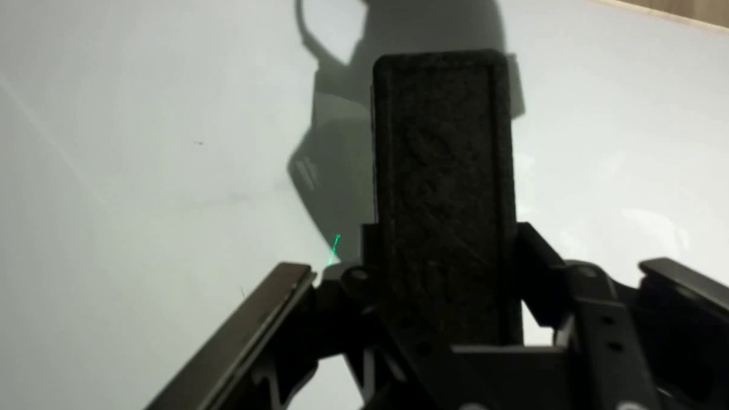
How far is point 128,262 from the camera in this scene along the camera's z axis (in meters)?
0.268

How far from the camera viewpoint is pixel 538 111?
0.370 meters

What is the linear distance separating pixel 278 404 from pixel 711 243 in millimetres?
365

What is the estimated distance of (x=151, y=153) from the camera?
11.98 inches

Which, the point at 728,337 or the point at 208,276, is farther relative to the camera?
the point at 208,276

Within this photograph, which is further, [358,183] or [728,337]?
[358,183]

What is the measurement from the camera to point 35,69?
331mm

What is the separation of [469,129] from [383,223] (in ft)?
0.145

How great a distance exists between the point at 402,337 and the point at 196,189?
237 millimetres

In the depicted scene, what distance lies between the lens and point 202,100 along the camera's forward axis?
33.1 cm

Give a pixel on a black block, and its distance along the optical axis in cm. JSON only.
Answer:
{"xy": [444, 168], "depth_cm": 14.9}

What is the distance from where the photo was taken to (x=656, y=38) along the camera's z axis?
1.374ft

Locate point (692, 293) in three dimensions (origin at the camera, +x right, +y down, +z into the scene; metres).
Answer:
(0.084, 0.023, 0.111)

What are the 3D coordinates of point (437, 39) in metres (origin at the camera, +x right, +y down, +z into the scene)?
(0.065, -0.148, 0.394)

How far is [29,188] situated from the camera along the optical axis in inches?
11.41

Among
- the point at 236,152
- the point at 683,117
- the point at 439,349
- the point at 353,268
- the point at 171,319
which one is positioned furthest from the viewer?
the point at 683,117

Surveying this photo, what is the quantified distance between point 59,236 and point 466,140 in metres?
0.262

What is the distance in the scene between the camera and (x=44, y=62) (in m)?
0.336
